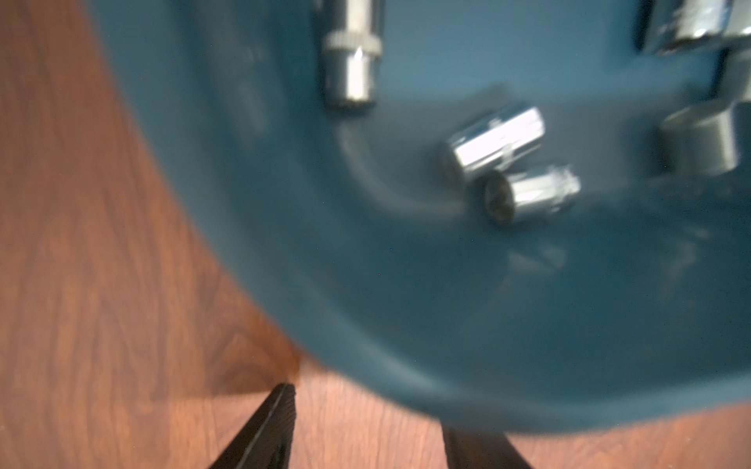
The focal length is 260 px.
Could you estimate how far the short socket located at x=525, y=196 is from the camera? 7.7cm
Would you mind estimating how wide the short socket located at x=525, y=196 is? 1.4cm
